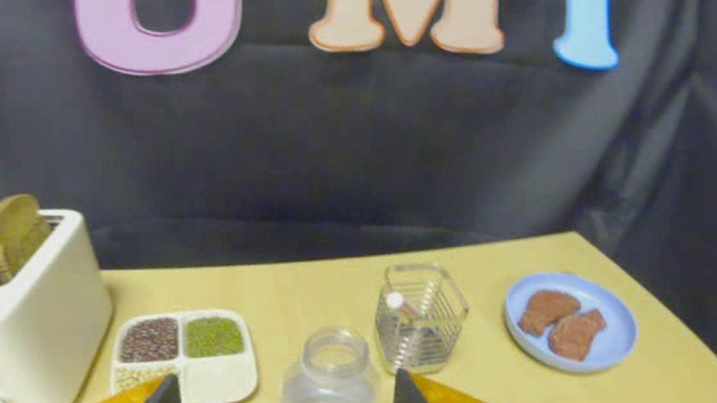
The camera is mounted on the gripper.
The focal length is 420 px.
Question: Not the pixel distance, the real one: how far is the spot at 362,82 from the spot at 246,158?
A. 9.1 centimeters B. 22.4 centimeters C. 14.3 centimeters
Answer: B.

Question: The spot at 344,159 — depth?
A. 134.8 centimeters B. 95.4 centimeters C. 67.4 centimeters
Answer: C.

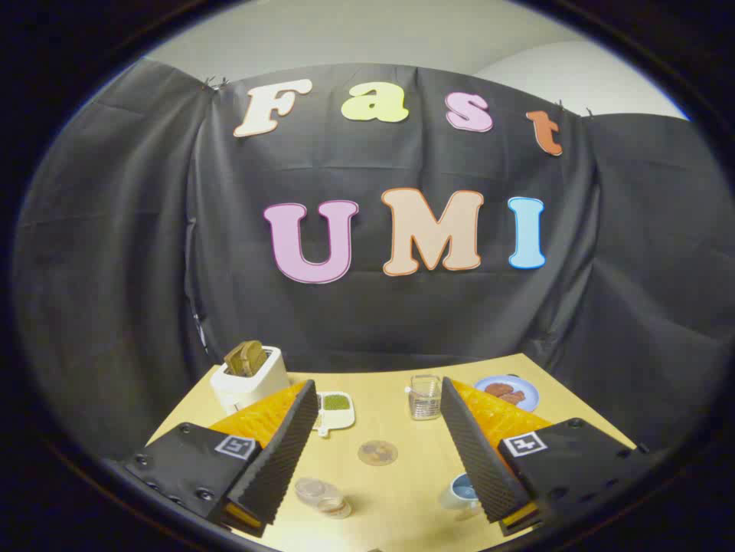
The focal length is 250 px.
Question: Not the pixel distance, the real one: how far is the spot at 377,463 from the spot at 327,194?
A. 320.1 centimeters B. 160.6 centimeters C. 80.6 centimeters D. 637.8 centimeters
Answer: C.

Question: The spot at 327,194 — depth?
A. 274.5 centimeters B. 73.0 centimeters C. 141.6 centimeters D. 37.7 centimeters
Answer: B.

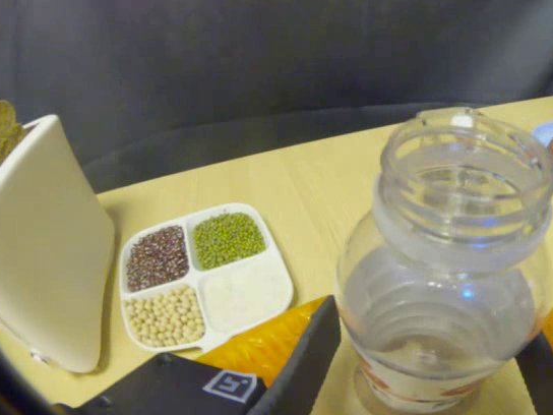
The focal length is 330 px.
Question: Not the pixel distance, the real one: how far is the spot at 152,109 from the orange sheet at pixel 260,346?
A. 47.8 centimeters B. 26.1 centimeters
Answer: A.

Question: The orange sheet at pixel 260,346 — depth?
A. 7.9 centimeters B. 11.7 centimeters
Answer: B.

